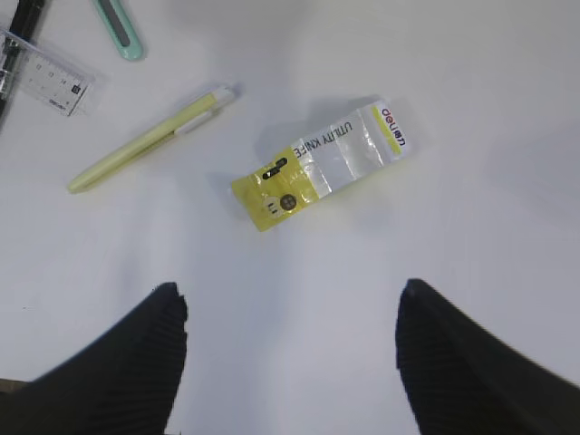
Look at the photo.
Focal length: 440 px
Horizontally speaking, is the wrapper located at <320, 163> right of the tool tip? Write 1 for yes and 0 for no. 1
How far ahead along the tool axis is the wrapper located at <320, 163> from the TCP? 16.0cm.
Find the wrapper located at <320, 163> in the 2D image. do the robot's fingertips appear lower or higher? Lower.
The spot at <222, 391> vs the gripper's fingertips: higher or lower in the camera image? Lower.
